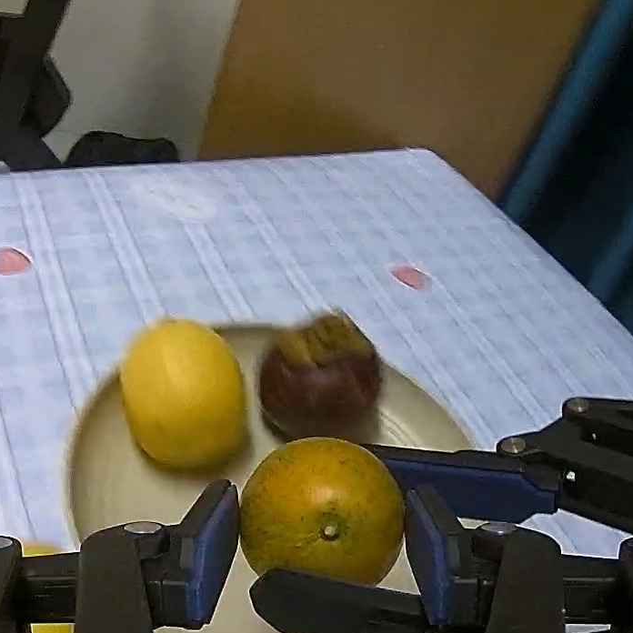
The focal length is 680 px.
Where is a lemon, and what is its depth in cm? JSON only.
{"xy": [183, 394], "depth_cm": 26.3}
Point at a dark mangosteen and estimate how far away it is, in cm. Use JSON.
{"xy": [319, 376], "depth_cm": 29.4}
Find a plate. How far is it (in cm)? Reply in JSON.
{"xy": [95, 497], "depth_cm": 26.0}
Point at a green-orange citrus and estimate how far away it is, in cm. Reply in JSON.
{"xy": [322, 512], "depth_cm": 14.9}
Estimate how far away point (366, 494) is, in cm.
15.2
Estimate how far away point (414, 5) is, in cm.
55.7
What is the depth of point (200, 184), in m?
0.472
